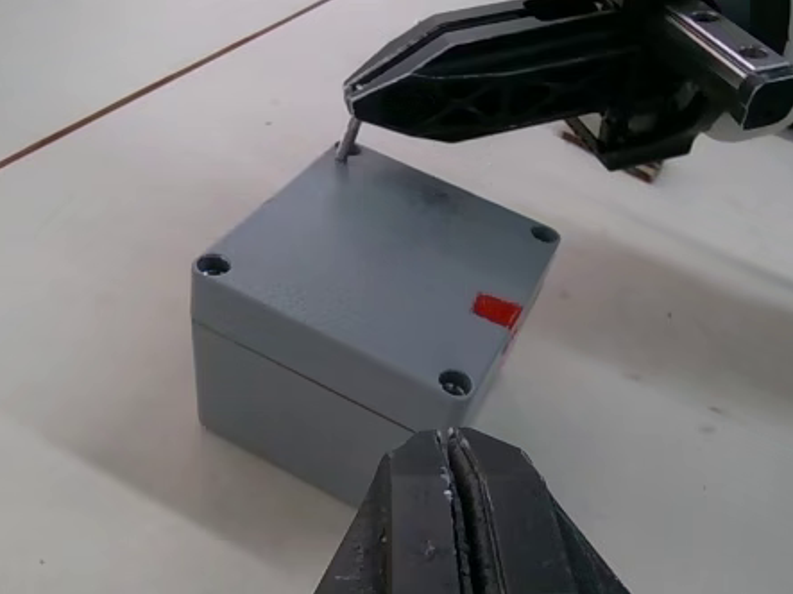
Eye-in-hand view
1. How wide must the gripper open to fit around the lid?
Approximately 7.2 cm.
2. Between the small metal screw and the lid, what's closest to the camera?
The lid is in front.
